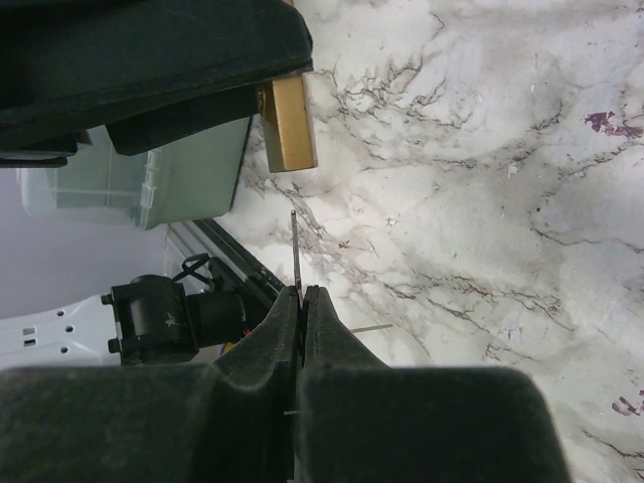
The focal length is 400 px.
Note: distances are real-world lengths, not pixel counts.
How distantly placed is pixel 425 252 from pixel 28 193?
35.9 cm

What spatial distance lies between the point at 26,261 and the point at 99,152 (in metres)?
0.33

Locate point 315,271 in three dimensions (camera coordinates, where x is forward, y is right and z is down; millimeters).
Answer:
(375, -9, 25)

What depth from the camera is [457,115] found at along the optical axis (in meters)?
0.25

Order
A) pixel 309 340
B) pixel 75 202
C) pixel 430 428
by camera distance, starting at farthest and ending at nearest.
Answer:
pixel 75 202, pixel 309 340, pixel 430 428

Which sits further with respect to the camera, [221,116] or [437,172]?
[437,172]

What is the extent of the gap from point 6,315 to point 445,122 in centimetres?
68.1

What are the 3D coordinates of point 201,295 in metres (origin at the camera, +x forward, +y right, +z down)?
(0.450, -0.141, 0.058)

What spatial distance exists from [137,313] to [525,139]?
35.9 centimetres

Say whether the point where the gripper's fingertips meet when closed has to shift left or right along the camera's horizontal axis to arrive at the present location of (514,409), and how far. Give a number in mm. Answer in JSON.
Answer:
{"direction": "right", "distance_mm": 21}

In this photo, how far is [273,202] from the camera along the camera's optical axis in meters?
0.43

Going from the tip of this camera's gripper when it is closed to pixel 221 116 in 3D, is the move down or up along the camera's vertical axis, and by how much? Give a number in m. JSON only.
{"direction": "up", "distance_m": 0.070}

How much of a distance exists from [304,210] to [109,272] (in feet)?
1.48

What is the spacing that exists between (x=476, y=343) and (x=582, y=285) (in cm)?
7.3

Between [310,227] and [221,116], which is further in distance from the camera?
[310,227]

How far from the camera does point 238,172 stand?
1.590ft

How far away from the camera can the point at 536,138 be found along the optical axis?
0.21m

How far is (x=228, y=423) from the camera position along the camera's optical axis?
0.146ft

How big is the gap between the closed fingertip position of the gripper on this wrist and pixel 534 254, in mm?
142

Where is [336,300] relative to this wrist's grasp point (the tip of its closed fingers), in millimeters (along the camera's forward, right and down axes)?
(203, 16, 30)

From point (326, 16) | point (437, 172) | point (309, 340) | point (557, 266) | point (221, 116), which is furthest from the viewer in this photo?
point (326, 16)

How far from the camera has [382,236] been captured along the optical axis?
305 millimetres

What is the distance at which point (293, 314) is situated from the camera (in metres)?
0.11

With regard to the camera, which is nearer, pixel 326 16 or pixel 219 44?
pixel 219 44

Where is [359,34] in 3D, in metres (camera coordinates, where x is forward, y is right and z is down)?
(0.316, 0.028, -0.169)

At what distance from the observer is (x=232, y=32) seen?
9.5 centimetres

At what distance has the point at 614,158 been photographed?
0.616 feet
